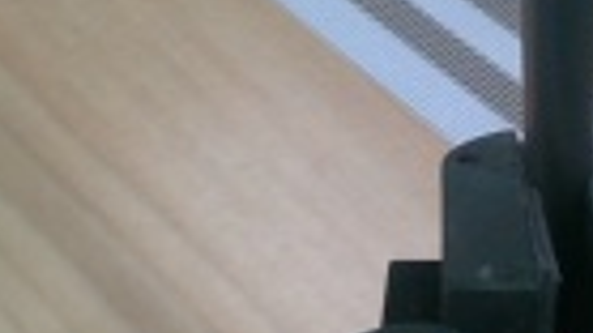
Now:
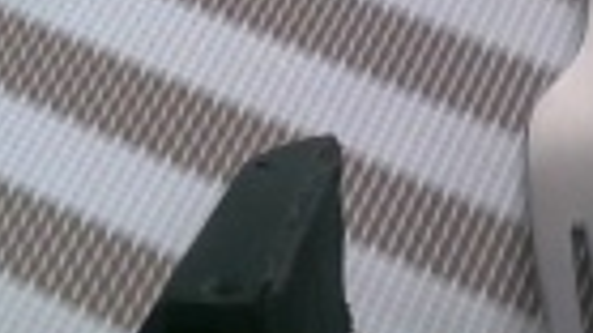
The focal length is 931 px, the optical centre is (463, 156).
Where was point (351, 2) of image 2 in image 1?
out of view
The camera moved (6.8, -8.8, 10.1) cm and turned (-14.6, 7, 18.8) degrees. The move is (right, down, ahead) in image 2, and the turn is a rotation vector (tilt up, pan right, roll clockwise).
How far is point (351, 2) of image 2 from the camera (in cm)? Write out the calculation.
Match in image 1: out of view, so can't triangulate
Depth by eye: about 13.6 cm
